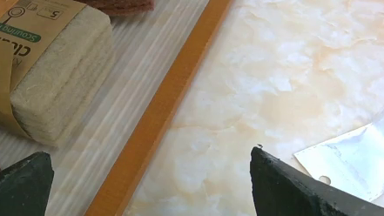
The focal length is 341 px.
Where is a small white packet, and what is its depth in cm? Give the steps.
Location: (364, 159)
Endpoints: (350, 131), (382, 192)
Apparent size = √((382 - 350)² + (192 - 131)²) = 69 px
True size ≈ 5.0 cm
Distance = focal length · true size / apparent size = 341 · 5.0 / 69 = 24.7 cm
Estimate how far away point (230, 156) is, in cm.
25.5
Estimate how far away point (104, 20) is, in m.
0.26
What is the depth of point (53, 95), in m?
0.22
